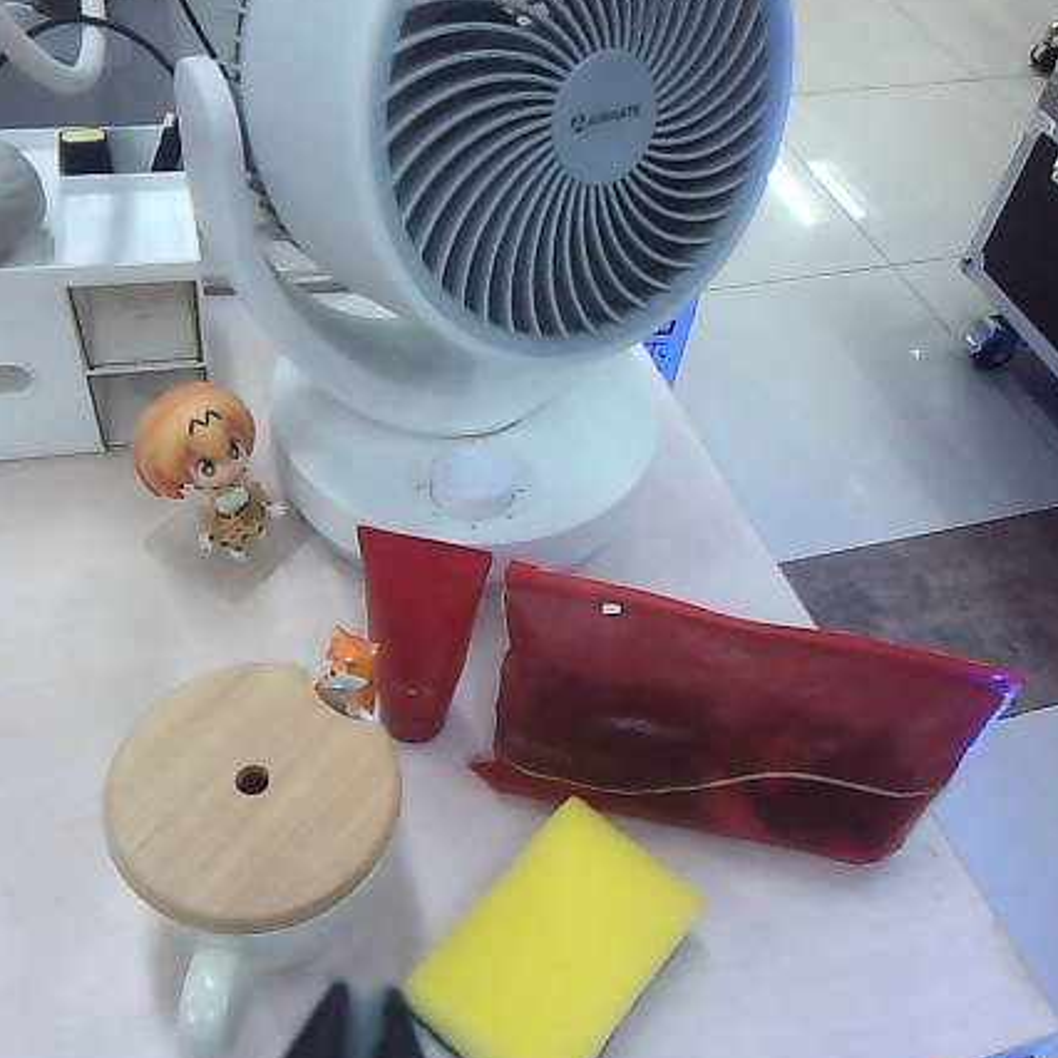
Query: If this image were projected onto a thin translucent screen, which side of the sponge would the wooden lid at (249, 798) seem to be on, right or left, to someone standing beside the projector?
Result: Left.
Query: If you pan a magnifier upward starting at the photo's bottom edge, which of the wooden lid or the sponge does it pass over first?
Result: The sponge.
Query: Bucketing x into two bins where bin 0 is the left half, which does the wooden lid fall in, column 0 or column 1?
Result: Column 0.
